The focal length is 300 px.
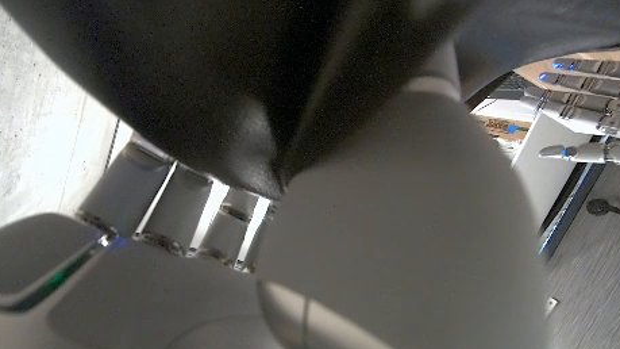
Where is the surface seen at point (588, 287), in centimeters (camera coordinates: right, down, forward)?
(142.7, 54.6, 171.4)

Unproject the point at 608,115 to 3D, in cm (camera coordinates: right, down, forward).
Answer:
(39.3, -7.1, 45.2)

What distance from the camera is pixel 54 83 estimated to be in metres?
1.039

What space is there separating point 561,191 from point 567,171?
112 millimetres

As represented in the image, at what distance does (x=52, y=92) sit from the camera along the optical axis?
3.405 ft

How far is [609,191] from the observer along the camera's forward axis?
66.63 inches

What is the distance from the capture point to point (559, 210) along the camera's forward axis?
5.920ft

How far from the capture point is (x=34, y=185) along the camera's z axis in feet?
3.574

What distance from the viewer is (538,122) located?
5.459 feet

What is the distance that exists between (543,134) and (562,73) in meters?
1.431

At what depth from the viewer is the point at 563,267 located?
5.977ft

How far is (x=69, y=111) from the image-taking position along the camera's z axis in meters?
1.221

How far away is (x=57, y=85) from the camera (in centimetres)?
106.4

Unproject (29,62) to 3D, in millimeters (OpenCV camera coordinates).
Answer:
(-871, -320, 849)

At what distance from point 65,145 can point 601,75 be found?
1735 mm
